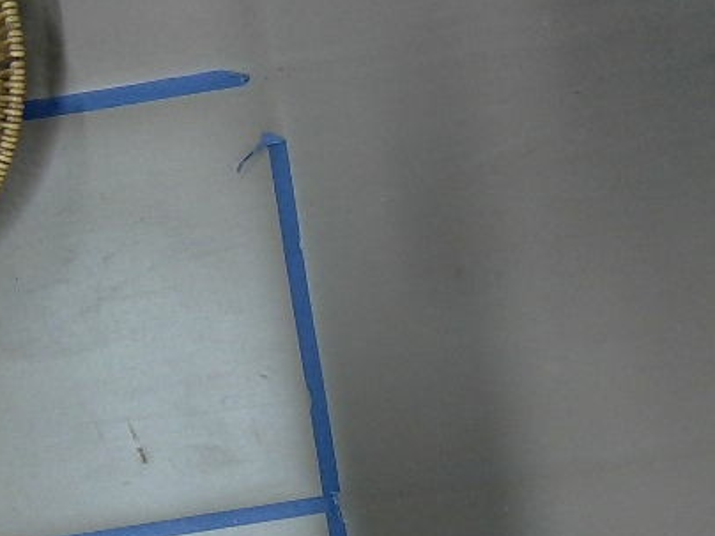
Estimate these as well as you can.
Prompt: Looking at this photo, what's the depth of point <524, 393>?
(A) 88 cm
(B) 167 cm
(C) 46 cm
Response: C

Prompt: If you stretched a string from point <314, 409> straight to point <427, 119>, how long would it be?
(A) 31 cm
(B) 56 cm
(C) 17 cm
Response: C

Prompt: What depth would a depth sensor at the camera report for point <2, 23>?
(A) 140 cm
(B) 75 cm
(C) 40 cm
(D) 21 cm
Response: C

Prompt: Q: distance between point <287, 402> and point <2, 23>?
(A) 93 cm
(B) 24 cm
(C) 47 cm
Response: B

